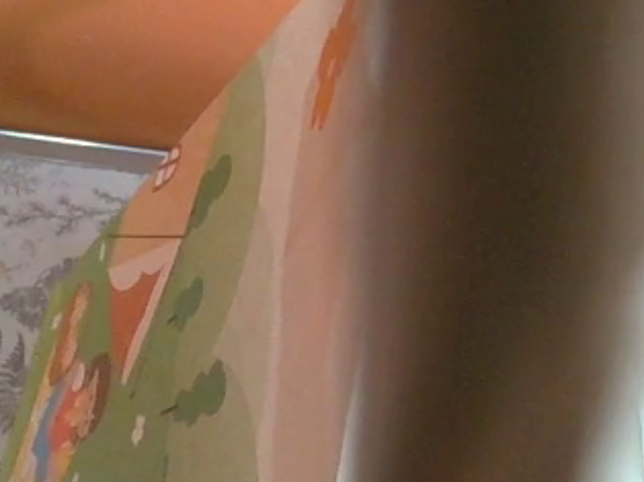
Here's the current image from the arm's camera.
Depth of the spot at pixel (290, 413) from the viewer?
I'd estimate 121 millimeters.
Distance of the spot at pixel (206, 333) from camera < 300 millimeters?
yes
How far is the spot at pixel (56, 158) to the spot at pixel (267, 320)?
approx 457 millimeters
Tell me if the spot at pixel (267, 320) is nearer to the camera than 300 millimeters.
yes
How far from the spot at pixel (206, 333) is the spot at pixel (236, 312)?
I get 11 millimeters.
